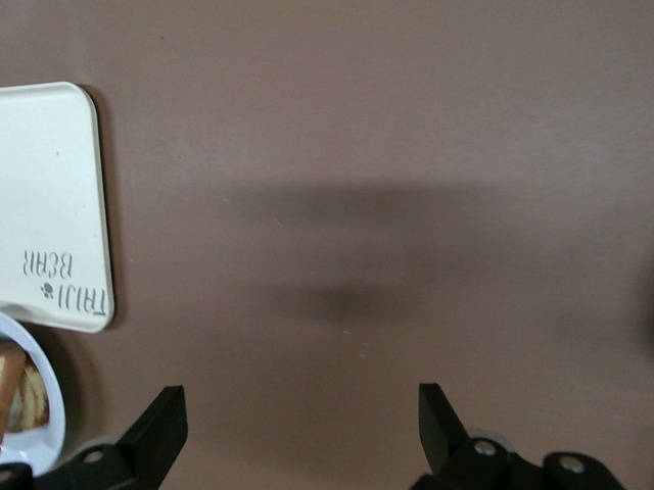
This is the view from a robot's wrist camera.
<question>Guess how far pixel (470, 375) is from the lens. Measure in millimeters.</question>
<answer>318 mm.</answer>
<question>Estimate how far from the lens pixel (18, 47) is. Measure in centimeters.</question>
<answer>42.2 cm.</answer>
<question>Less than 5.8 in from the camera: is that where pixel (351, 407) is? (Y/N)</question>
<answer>N.</answer>
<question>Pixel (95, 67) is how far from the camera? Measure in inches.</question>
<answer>15.5 in.</answer>
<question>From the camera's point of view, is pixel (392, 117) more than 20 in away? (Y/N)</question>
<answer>N.</answer>
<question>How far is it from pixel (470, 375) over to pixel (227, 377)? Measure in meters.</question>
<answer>0.233 m.</answer>
